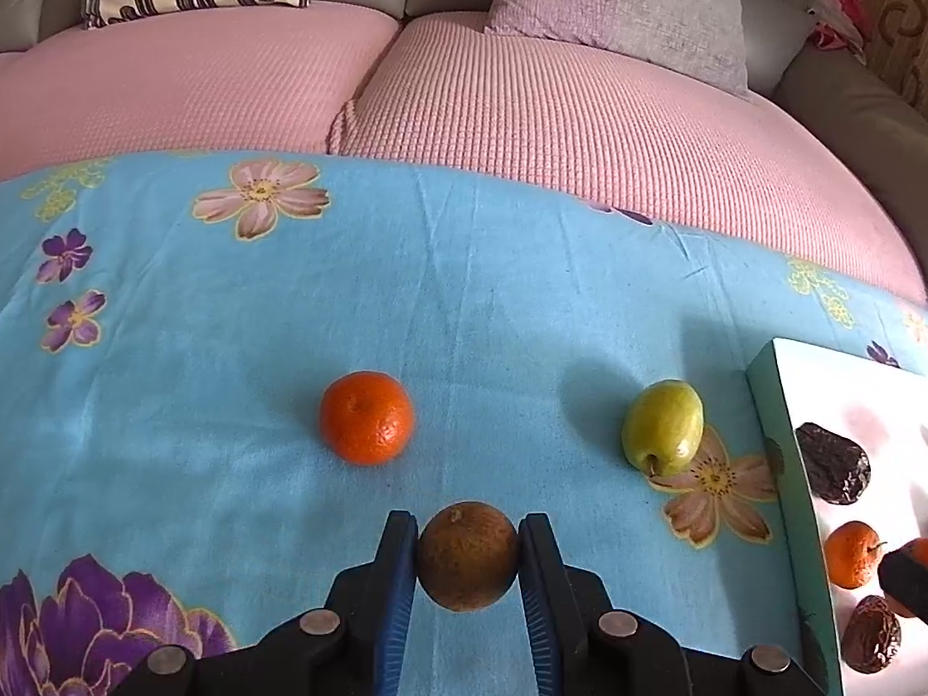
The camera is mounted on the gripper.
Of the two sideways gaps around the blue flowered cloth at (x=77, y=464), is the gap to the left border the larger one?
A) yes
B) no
B
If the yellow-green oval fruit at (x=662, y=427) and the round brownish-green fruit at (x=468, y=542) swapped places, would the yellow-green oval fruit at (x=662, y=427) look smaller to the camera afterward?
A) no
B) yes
A
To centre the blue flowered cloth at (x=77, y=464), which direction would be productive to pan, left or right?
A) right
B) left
B
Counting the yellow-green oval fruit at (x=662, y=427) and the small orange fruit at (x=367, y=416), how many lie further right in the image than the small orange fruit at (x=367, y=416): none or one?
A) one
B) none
A
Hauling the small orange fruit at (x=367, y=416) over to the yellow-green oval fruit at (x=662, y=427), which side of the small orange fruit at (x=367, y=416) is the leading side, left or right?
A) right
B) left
A
